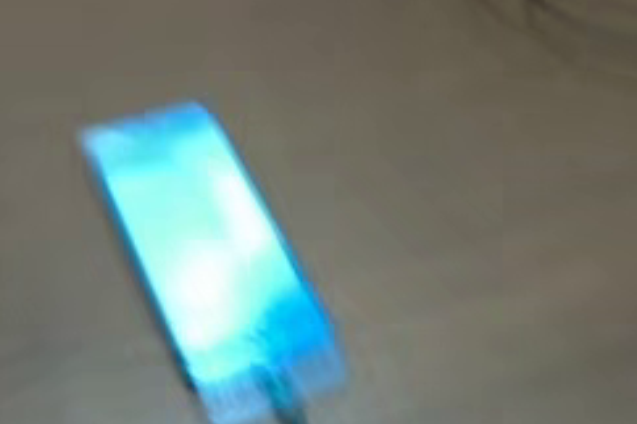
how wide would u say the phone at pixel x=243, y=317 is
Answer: About 72 mm
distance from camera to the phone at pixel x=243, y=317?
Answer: About 414 mm
